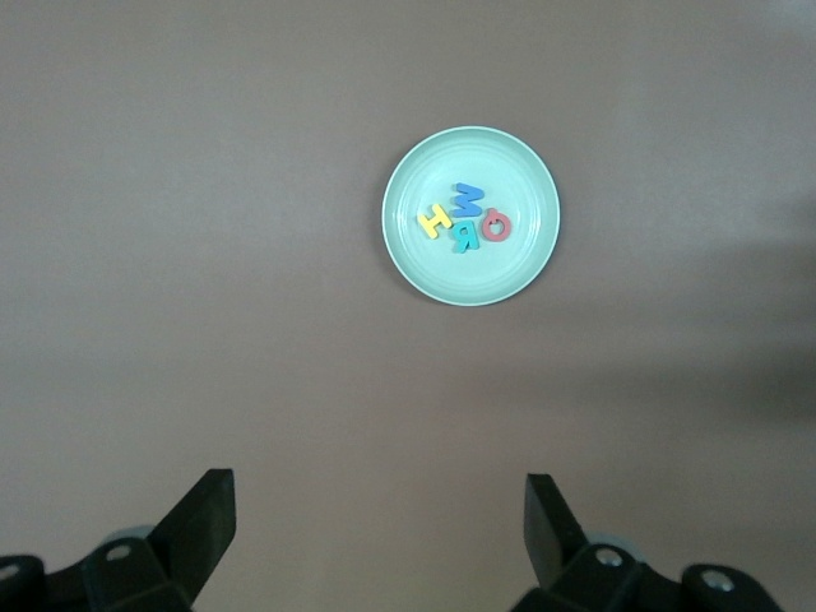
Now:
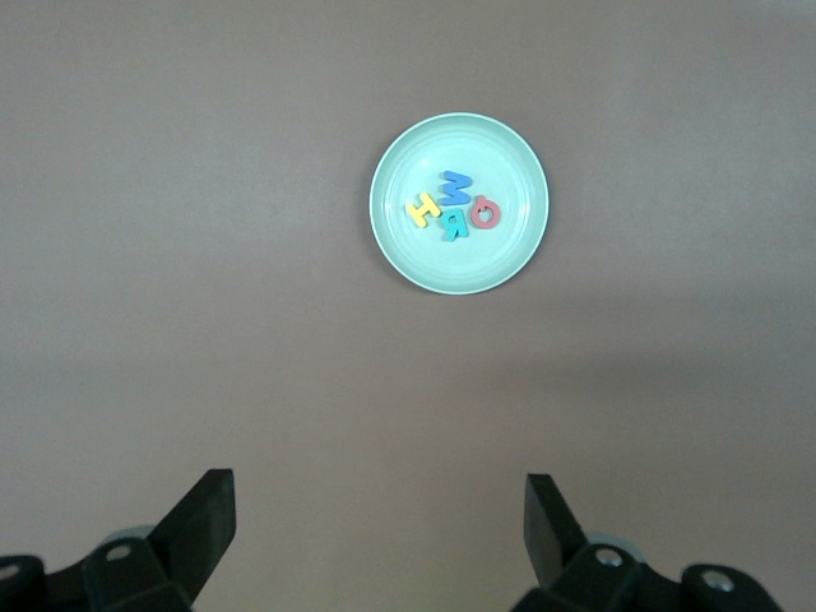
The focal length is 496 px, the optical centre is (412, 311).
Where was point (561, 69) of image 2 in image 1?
[575, 85]
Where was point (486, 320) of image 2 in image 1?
[494, 332]
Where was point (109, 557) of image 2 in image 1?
on the gripper
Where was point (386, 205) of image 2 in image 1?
[398, 216]
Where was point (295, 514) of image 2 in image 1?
[298, 521]
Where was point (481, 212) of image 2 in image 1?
[492, 224]
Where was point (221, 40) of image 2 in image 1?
[238, 48]
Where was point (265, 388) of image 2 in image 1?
[272, 394]
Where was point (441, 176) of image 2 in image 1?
[454, 188]
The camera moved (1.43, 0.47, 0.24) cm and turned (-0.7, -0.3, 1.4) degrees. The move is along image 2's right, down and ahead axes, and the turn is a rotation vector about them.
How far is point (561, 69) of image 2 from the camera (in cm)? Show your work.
Same point in image 1: (575, 85)
Lens distortion: small
With the camera's turn undone = (575, 85) rotated by (0.7, 0.3, -1.4) degrees = (573, 73)
Parallax in x = 573 - 561 = 12 px
Pixels from centre = 573 - 412 = 161 px
Depth = (focal length * move right - pixels from centre * move ahead) / parallax = (496 * 1.43 - 161 * 0.24) / 12 = (709.28 - 38.64) / 12 = 670.64 / 12 = 55.9 cm
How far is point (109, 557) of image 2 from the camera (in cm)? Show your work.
Same point in image 1: it moves with the camera, so can't triangulate
Estimated depth ~ 10.2 cm
